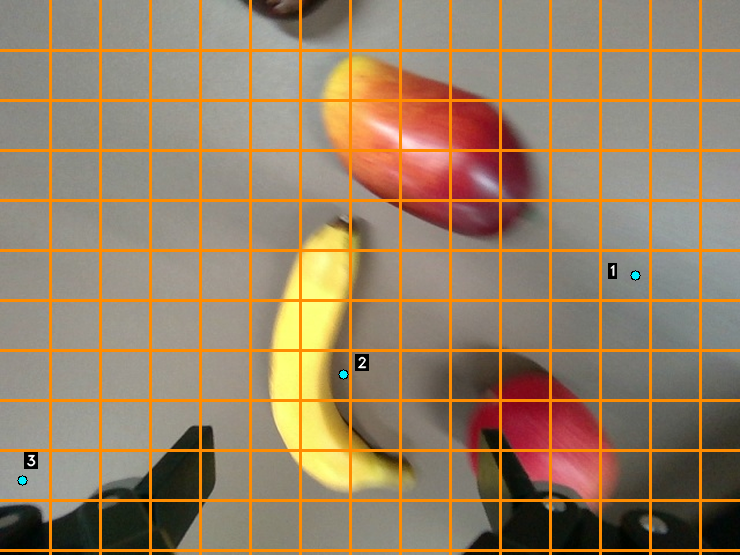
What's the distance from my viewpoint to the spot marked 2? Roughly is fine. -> 314 millimeters
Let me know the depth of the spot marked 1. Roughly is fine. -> 264 millimeters
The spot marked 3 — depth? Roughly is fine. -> 393 millimeters
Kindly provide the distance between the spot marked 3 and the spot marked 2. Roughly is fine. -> 320 millimeters
